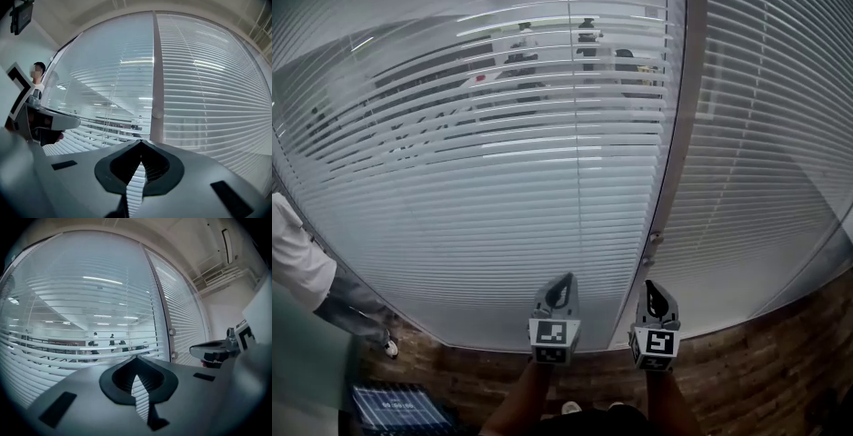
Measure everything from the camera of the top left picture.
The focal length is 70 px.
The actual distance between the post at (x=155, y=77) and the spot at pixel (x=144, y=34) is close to 33.8 centimeters.
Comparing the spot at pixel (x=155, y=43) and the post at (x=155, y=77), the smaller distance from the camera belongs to the post at (x=155, y=77).
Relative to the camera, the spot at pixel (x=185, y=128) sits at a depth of 16.6 centimeters.
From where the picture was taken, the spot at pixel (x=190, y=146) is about 15.5 centimeters away.
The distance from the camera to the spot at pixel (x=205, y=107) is 16.5 centimeters.
